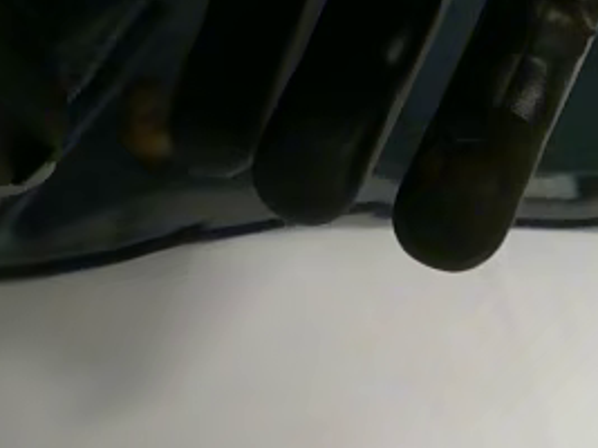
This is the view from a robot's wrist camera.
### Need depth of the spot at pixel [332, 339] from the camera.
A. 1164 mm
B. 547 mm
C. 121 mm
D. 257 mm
D.

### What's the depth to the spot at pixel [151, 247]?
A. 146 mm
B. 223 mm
B.

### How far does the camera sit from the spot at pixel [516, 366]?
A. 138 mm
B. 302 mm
B.

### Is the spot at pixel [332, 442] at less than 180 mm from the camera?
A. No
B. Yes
A.

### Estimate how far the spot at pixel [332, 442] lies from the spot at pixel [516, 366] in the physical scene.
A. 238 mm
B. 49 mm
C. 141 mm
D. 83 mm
D.

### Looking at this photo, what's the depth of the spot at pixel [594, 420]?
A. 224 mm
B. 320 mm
B.

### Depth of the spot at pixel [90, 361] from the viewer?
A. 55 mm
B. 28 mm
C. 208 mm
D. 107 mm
C.

